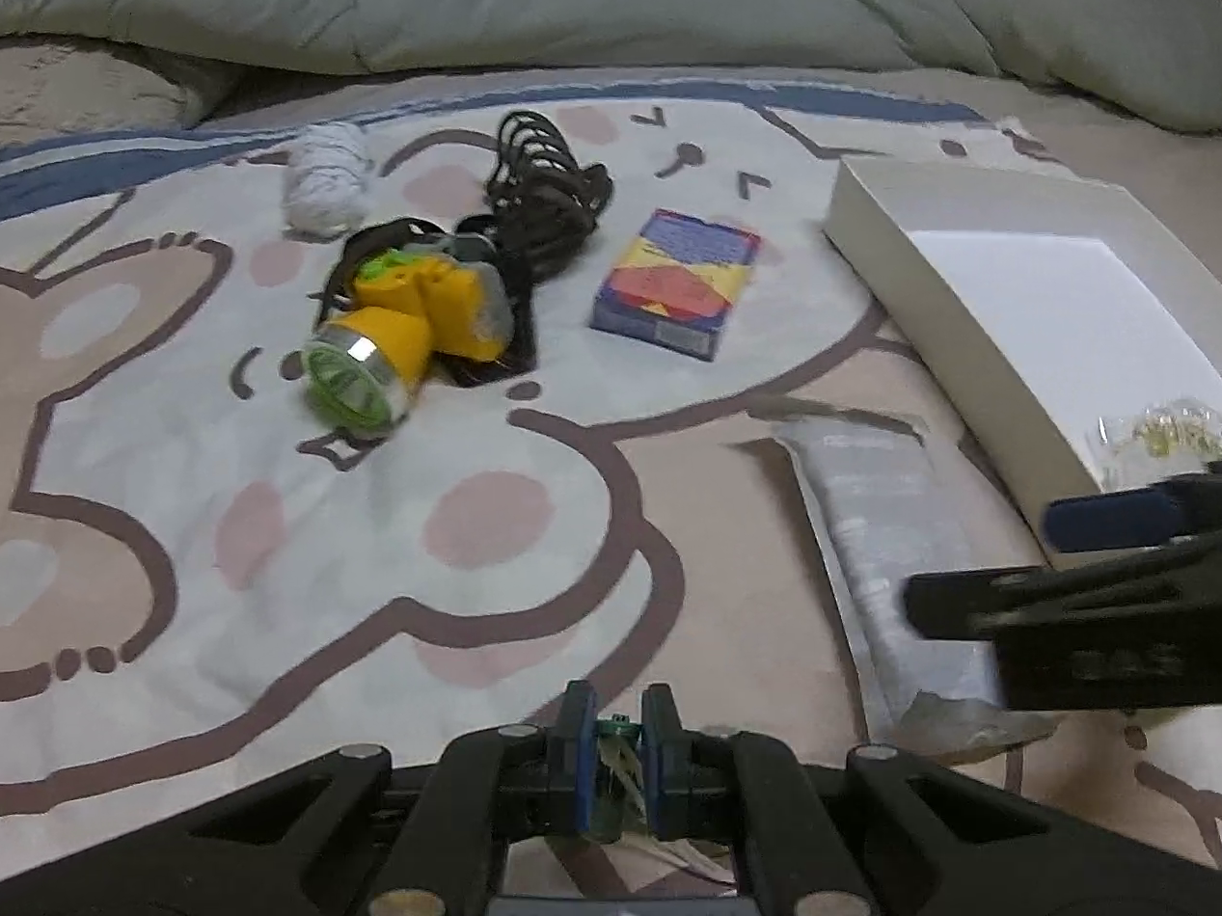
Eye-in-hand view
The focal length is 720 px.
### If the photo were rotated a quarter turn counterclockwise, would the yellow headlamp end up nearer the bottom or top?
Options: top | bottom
bottom

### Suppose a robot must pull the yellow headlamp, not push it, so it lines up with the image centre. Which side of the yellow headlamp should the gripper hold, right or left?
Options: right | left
right

